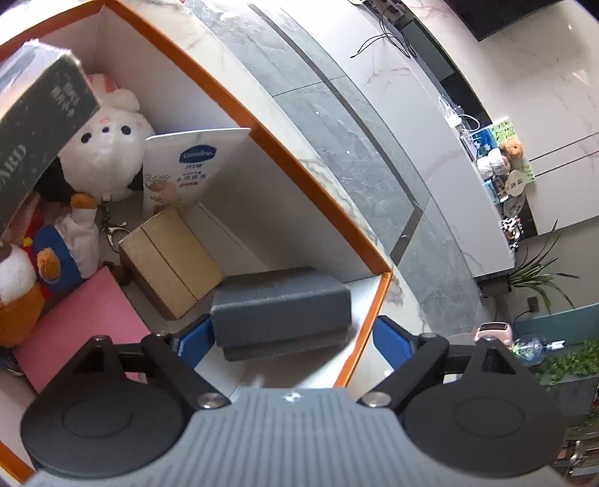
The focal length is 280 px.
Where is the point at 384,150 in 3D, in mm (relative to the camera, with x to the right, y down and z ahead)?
(394, -463, 1176)

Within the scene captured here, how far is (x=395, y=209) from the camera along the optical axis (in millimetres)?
1101

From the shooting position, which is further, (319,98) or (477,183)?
(477,183)

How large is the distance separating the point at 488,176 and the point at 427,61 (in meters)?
0.695

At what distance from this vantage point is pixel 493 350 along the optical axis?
0.071 m

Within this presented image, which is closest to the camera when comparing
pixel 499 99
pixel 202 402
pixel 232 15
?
pixel 202 402

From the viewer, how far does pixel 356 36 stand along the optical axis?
101.5 centimetres

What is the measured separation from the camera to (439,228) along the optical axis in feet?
4.294

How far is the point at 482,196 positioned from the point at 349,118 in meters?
0.762

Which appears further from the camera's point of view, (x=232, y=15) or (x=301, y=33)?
(x=301, y=33)

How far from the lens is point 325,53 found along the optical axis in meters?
1.146

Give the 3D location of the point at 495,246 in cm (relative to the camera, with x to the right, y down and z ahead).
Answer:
(107.6, -3.0, 124.6)

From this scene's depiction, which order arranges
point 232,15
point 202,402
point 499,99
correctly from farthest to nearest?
point 499,99, point 232,15, point 202,402

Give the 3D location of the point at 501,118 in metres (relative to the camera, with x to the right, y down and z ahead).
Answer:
(1.041, -0.684, 1.025)

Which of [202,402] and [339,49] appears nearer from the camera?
[202,402]

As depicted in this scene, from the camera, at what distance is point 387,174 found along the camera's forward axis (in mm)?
1135

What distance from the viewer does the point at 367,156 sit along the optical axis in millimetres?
1088

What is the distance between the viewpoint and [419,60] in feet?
3.700

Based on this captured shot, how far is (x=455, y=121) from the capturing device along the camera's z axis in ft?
3.621

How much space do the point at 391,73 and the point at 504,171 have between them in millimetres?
743

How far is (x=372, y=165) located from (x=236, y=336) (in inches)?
43.50

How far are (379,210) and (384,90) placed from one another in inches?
24.78

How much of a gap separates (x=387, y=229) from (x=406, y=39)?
3.640ft
